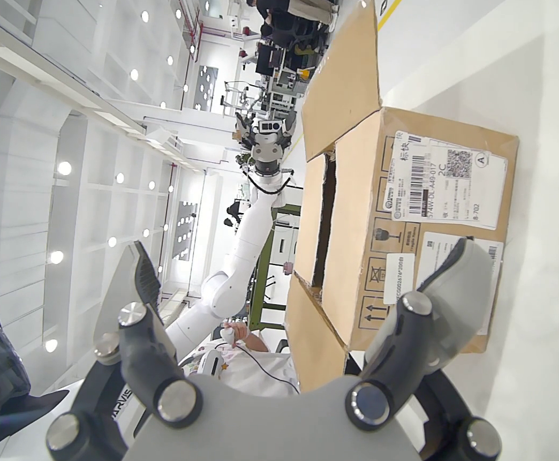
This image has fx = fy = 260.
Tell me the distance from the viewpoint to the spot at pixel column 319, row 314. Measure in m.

Approximately 0.34 m.

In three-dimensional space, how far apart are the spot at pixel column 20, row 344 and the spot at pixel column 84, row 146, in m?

Approximately 3.59 m.

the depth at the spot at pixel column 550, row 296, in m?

Approximately 0.20 m.

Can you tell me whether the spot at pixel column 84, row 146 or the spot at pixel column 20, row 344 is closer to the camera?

The spot at pixel column 20, row 344.

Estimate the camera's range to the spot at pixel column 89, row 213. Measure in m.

Approximately 5.06 m.

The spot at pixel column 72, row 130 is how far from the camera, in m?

Approximately 4.67 m.

